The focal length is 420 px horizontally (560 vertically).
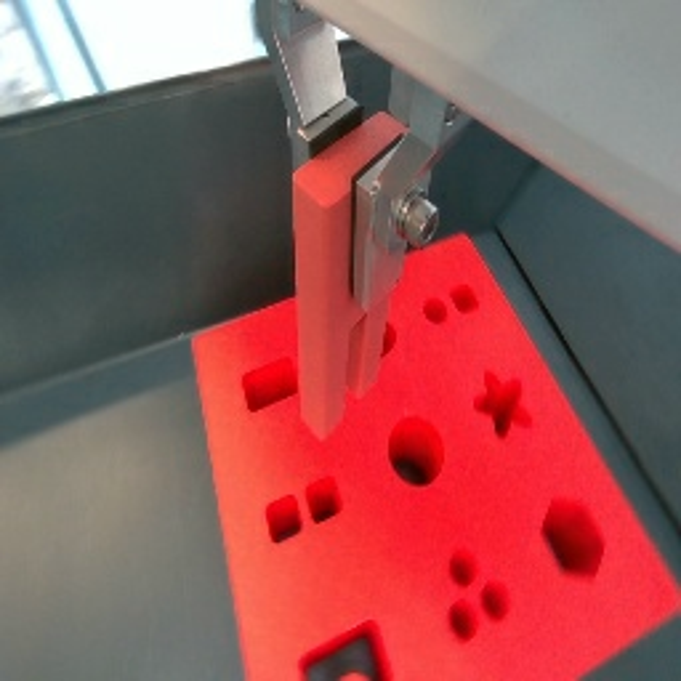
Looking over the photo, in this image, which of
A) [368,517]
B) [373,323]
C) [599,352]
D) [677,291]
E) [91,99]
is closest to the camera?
[373,323]

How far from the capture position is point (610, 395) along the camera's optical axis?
0.32 m

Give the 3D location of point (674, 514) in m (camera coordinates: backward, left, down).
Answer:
(-0.287, -0.238, 0.091)

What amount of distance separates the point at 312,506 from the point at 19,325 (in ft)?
0.81

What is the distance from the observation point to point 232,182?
1.030 ft

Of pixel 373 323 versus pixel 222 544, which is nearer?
pixel 373 323

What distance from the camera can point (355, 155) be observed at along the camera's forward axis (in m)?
0.12

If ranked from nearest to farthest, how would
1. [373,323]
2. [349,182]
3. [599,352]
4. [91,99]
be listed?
[349,182] → [373,323] → [91,99] → [599,352]

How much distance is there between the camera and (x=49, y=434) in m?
0.32

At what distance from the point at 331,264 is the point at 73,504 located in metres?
0.27

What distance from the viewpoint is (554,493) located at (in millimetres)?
249

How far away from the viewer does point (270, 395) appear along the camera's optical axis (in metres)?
0.31

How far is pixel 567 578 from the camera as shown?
0.23 meters

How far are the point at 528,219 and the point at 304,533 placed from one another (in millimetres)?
304

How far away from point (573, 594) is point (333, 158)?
0.22m

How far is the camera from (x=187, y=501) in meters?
0.30

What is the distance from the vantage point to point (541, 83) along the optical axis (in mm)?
67

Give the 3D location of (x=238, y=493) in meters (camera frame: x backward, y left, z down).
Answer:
(-0.248, 0.057, 0.069)

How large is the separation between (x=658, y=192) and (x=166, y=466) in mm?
312

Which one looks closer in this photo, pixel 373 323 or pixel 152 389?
pixel 373 323

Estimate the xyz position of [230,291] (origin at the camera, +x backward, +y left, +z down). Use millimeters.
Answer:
(-356, 88, -32)

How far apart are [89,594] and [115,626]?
1.01 inches

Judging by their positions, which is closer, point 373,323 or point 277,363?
point 373,323
